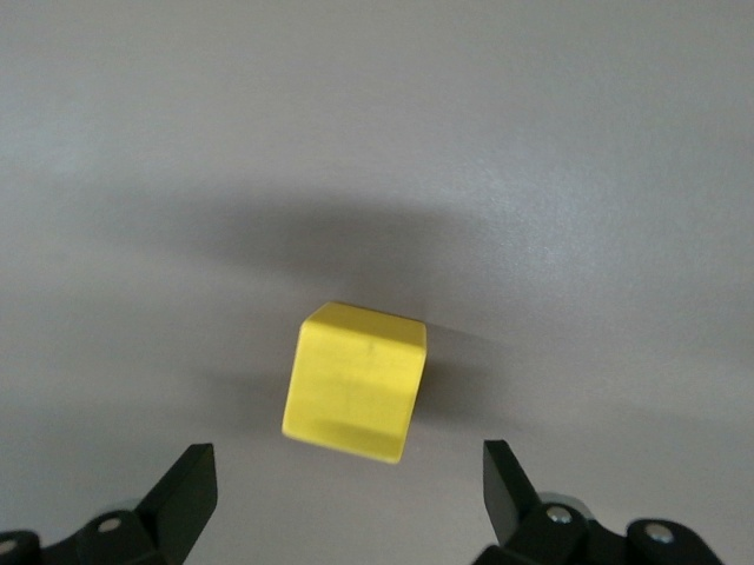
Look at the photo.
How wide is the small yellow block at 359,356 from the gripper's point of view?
Side to side, the width of the small yellow block at 359,356 is about 1.9 in.
